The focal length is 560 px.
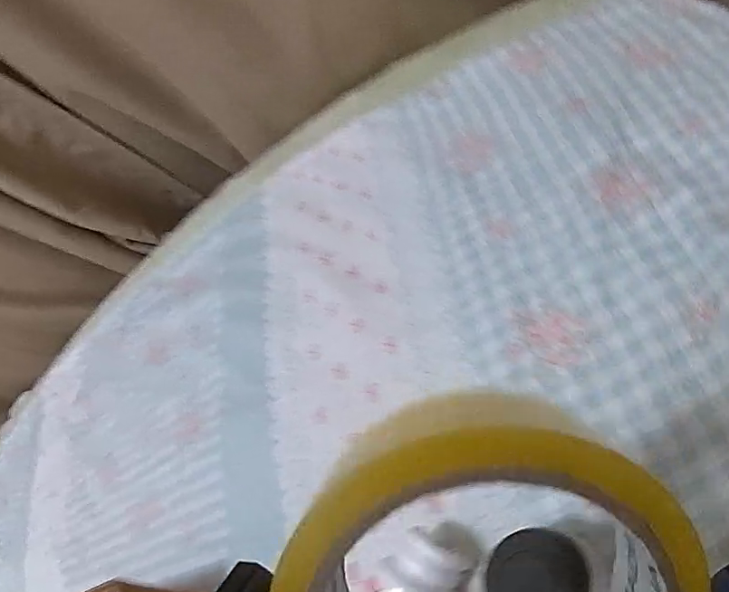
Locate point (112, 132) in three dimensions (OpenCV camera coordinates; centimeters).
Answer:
(-36.6, -24.6, 71.5)

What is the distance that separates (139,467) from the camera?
50.6 cm

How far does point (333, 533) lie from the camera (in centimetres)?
9.3

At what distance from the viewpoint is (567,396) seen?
0.893 ft

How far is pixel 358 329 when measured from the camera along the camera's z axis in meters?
0.396

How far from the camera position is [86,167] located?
739 mm

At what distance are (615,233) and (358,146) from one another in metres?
0.284

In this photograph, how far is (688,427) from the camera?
22.3 centimetres

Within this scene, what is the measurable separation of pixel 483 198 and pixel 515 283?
0.275 ft

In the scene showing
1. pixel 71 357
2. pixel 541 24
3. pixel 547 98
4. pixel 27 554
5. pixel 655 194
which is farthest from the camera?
pixel 71 357

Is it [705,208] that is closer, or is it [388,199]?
[705,208]

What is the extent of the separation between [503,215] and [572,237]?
5.7 cm

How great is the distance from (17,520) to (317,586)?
865 millimetres

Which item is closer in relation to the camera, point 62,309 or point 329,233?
point 329,233

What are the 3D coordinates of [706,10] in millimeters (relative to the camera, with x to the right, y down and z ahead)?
(265, -266, 365)

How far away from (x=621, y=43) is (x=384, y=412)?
35.1cm

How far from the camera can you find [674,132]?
318 millimetres

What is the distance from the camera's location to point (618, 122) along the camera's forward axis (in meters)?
0.351

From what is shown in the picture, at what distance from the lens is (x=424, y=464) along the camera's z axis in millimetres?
91

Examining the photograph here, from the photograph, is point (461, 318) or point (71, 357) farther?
point (71, 357)

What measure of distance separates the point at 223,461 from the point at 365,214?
22.9cm

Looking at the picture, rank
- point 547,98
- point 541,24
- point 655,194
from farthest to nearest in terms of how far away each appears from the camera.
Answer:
point 541,24 → point 547,98 → point 655,194

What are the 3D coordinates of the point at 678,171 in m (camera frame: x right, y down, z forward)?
(0.187, -0.086, 0.300)
